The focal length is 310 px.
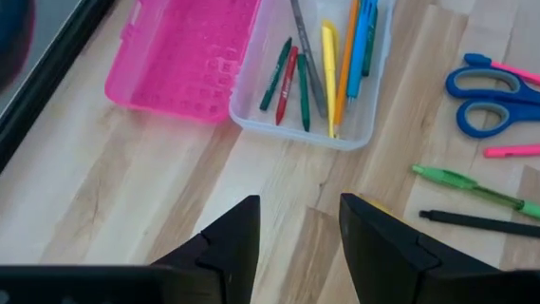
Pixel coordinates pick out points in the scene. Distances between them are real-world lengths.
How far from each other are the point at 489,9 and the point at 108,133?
0.434 metres

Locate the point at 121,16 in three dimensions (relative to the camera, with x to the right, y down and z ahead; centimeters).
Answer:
(-18.3, -16.6, 37.8)

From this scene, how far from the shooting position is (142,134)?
329 millimetres

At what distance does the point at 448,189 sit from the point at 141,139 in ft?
1.013

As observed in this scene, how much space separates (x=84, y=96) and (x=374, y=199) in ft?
1.091

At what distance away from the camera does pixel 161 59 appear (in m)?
0.347

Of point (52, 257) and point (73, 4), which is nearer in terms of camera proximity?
point (52, 257)

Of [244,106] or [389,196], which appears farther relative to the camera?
[244,106]

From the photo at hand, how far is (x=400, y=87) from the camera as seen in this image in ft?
1.032

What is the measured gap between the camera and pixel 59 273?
0.116ft

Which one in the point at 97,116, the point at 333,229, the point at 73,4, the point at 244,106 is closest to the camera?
the point at 333,229

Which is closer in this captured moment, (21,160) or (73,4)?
(21,160)

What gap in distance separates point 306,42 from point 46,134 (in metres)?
0.303

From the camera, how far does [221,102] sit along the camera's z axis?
1.071 ft

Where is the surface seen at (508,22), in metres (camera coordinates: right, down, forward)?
(0.254, -0.138, 0.323)

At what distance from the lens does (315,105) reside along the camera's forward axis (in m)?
0.313

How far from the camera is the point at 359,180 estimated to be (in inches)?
11.50

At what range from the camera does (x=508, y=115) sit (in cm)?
28.6

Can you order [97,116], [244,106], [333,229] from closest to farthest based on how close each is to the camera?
[333,229] → [244,106] → [97,116]

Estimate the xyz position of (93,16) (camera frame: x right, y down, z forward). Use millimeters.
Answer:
(-214, -164, 375)

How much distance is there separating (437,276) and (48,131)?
1.318 ft

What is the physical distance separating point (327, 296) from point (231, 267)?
0.234 metres

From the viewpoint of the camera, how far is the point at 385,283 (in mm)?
71
